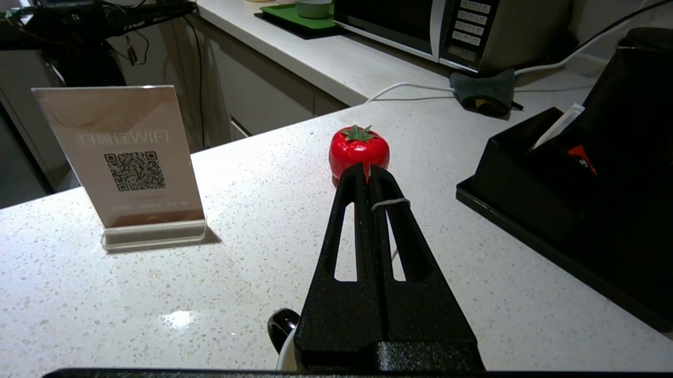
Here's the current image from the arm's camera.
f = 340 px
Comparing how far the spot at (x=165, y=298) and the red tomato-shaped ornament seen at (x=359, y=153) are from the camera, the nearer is the spot at (x=165, y=298).
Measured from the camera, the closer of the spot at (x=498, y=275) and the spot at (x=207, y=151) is the spot at (x=498, y=275).
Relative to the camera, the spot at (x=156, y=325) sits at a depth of 28 centimetres.
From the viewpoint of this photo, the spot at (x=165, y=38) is 139 centimetres away.
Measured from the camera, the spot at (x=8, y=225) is 36 centimetres away.
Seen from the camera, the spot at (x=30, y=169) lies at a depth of 134 centimetres.
